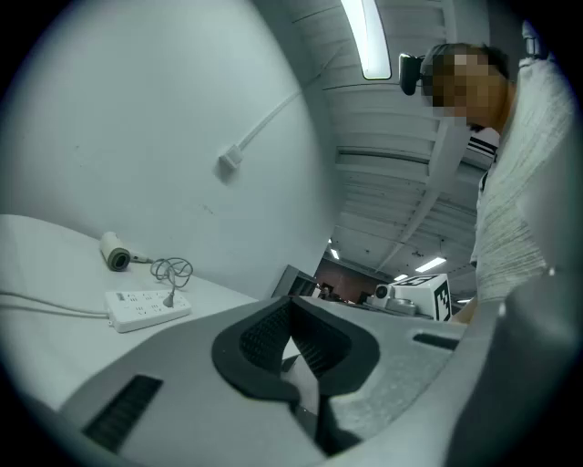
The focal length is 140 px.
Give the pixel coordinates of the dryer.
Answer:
[116,252]

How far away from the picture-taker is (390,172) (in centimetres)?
137.1

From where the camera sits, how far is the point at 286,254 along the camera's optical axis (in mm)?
1262

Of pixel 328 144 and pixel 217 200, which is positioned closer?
pixel 217 200

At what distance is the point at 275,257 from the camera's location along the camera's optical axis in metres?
1.12

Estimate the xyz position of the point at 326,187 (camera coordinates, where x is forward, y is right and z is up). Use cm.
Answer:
(162.3, 43.0, 55.6)

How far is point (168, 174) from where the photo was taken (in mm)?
383

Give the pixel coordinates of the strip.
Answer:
[146, 307]

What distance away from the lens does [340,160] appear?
66.20 inches

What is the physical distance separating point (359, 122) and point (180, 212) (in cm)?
176.1

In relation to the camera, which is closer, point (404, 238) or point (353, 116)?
point (353, 116)

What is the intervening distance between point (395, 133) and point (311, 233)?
146.9 cm

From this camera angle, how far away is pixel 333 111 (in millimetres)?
1177

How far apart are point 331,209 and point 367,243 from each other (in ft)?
7.65

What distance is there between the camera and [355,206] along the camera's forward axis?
101.80 inches

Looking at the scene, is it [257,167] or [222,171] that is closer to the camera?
[222,171]

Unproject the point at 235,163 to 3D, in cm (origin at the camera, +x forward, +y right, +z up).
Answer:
(56.7, -25.8, 31.6)

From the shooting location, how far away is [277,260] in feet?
3.83

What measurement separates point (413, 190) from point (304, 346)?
2426 millimetres
